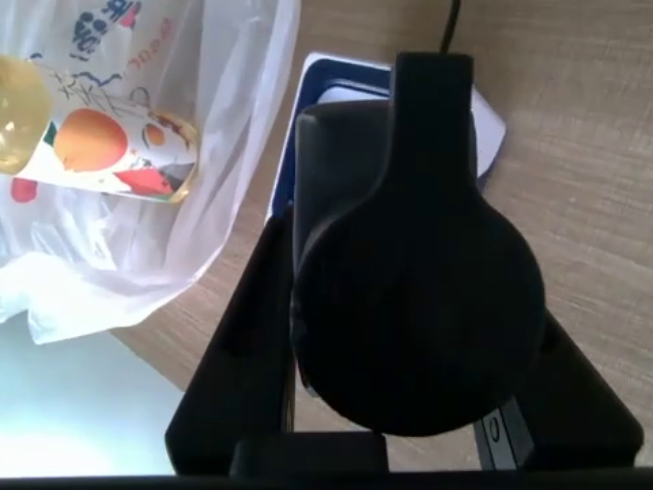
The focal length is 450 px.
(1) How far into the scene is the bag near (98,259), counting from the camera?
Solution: 324 mm
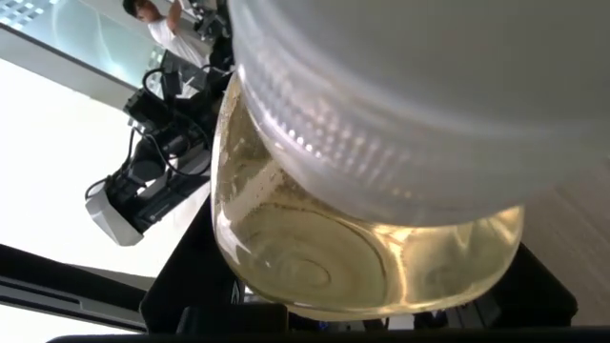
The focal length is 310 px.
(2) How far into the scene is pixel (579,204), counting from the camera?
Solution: 344 mm
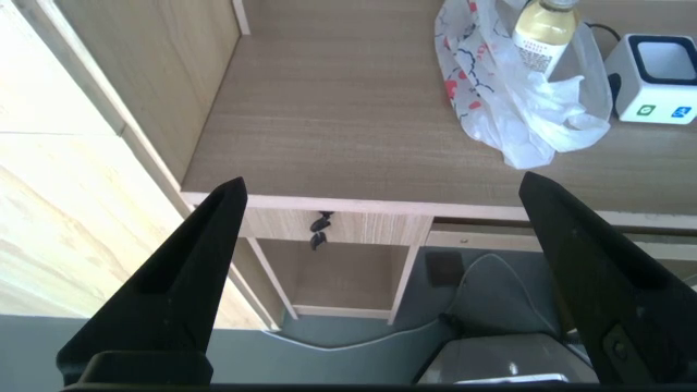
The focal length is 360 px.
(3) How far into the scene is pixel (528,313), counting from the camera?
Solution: 1025 mm
